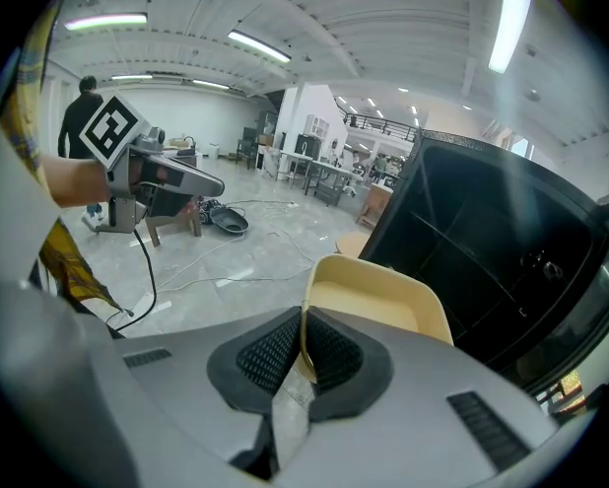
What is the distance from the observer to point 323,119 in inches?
148.92

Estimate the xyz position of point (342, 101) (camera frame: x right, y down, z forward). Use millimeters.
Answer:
(1326, -5024, 3903)

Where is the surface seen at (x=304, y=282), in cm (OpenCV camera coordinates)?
(0.4, 32.1, 122.9)

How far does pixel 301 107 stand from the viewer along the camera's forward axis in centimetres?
298.2

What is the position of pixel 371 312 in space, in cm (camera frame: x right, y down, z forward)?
(6.9, 7.2, 14.2)

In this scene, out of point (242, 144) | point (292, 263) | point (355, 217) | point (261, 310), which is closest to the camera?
point (261, 310)

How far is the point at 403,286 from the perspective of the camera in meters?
0.14

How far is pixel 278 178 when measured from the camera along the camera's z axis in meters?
3.76

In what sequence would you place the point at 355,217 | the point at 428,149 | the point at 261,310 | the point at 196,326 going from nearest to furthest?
the point at 428,149 < the point at 196,326 < the point at 261,310 < the point at 355,217

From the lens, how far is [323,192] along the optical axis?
10.217 feet

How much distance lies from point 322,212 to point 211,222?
1770 millimetres

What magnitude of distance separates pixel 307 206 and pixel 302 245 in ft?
4.05

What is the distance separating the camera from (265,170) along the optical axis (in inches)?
143.74

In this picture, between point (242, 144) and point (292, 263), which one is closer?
point (292, 263)

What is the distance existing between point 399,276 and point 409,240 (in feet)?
0.89

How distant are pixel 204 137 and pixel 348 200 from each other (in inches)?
216.09

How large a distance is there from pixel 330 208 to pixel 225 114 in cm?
524.8

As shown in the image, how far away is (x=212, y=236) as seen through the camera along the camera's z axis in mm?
1367

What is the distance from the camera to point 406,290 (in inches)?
5.59

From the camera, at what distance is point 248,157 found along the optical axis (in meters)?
4.18

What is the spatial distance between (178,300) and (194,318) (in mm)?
183

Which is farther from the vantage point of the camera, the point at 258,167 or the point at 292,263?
the point at 258,167
